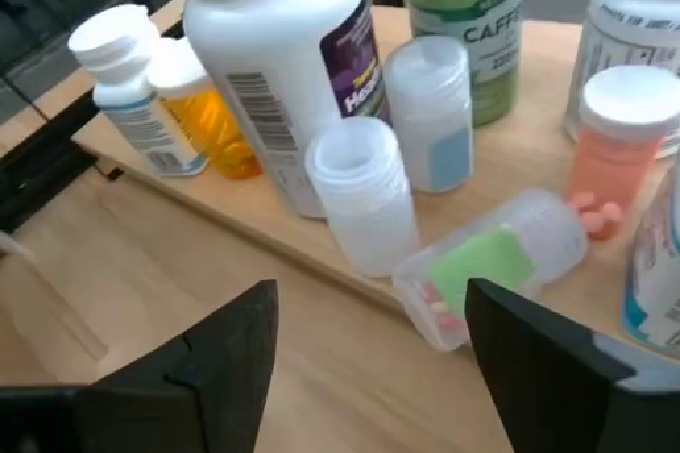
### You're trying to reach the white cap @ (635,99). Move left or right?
Right

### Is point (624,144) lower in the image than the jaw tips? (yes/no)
No

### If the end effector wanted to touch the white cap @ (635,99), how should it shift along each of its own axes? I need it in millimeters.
Right: 73 millimeters; up: 46 millimeters; forward: 29 millimeters

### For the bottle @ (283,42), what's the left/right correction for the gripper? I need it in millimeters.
Left: 27 millimeters

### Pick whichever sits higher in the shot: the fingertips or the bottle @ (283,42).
The bottle @ (283,42)

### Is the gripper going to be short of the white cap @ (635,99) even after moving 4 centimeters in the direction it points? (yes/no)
No

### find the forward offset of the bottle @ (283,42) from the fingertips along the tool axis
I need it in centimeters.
4.3 centimeters

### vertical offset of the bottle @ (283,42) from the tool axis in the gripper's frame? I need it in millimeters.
Up: 61 millimeters

